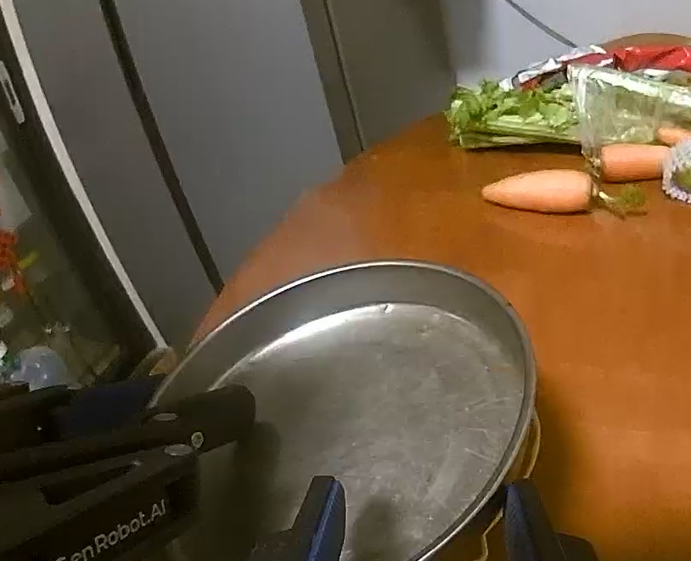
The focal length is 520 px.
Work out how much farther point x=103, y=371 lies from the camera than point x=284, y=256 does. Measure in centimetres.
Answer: 126.9 centimetres
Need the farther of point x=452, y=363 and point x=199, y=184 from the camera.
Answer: point x=199, y=184
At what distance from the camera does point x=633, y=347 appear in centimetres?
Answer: 24.7 centimetres
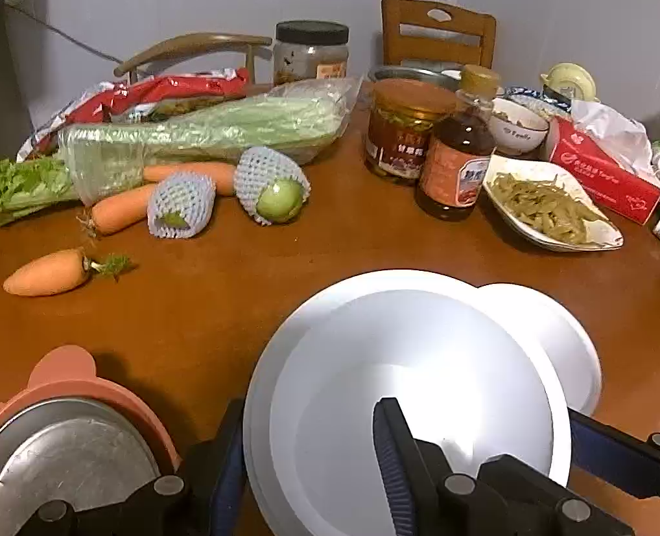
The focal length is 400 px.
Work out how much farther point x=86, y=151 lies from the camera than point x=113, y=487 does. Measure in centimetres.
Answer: 15.4 centimetres
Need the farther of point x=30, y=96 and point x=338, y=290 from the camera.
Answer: point x=30, y=96
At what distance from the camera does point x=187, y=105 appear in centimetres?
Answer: 38.8 centimetres
